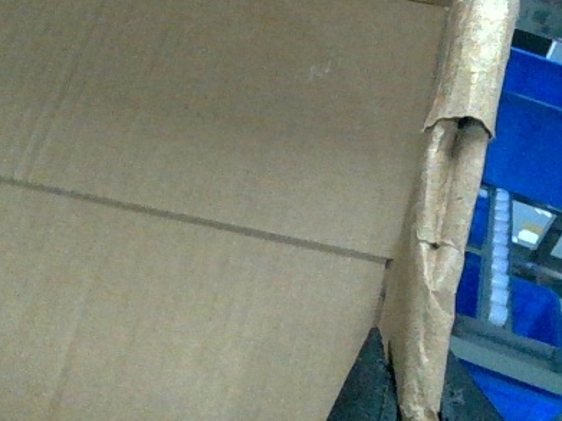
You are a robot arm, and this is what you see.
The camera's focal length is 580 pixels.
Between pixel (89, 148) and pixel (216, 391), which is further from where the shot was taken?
That would be pixel (89, 148).
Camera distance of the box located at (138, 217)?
Approximately 11.3 inches.
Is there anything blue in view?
Yes, on the right side.
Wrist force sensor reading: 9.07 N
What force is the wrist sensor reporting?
9.07 N
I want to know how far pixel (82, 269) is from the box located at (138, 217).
That's roughly 1.4 inches.
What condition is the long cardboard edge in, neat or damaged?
Torn and crumpled.
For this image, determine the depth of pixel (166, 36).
12.7 inches, roughly.
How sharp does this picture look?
Soft and a bit blurry.
